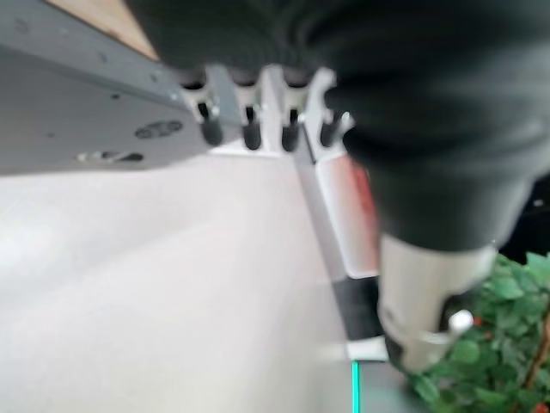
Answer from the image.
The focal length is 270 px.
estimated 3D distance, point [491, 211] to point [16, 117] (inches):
13.0
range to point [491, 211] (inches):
2.8
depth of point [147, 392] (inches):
15.6
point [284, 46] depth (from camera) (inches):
2.8
